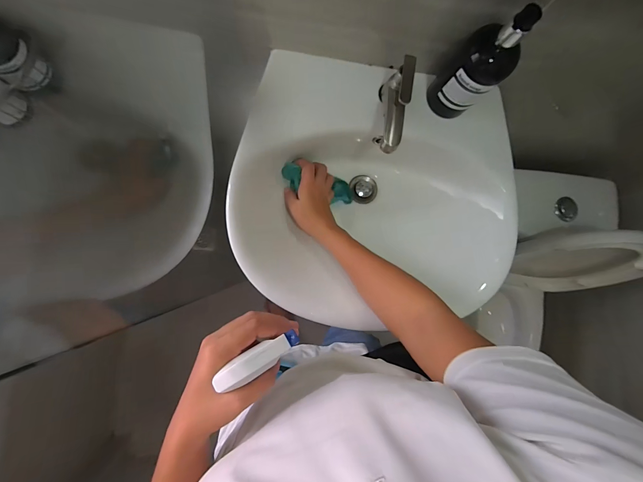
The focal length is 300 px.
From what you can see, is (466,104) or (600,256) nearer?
(466,104)

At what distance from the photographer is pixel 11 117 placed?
507mm

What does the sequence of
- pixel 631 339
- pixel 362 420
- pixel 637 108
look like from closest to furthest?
pixel 362 420, pixel 637 108, pixel 631 339

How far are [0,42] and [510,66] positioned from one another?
0.741 metres

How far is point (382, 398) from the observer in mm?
239

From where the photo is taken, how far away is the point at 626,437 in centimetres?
16.9

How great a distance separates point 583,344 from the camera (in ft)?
4.518

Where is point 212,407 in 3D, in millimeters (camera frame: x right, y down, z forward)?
(-104, 159, 281)

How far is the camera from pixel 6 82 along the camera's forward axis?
479 millimetres

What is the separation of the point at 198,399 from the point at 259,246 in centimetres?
27.0

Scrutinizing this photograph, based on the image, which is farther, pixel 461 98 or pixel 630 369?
pixel 630 369

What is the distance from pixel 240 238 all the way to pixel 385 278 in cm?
23.3

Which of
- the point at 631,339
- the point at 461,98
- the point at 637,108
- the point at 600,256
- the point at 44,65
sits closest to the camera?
the point at 461,98

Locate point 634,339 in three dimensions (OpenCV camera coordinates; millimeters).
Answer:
(1274, 402, 1204)

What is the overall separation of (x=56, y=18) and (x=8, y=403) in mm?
826

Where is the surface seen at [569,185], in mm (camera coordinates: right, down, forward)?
(659, -148, 787)

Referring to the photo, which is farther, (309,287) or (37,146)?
(37,146)

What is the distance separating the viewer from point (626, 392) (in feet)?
4.072

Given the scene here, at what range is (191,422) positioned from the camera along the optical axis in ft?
0.939

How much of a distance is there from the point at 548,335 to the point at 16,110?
207.1cm

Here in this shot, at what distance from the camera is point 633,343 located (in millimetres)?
1210

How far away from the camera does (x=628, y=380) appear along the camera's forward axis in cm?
124.0

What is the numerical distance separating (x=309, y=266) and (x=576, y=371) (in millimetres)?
1607
